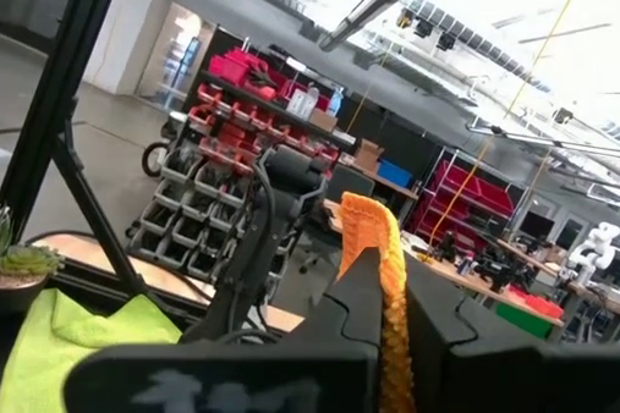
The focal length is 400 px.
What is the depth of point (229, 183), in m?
2.145
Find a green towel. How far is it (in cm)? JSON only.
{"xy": [65, 332], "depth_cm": 52.5}
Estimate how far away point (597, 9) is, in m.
3.453
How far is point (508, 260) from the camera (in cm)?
252.5
